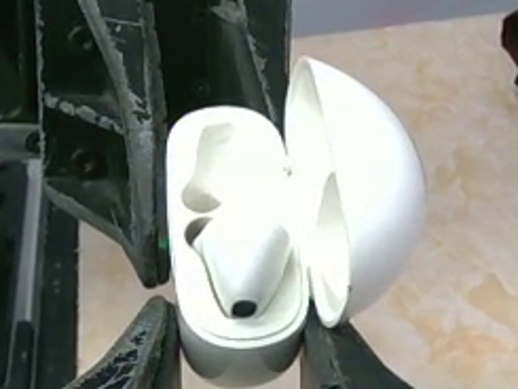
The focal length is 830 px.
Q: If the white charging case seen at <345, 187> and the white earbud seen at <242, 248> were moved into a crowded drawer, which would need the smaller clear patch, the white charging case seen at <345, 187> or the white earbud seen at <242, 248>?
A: The white earbud
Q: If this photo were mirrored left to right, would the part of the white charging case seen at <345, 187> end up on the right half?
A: No
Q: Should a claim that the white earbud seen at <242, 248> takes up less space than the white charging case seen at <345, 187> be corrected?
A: No
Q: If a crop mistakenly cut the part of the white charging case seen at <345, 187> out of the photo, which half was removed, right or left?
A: Right
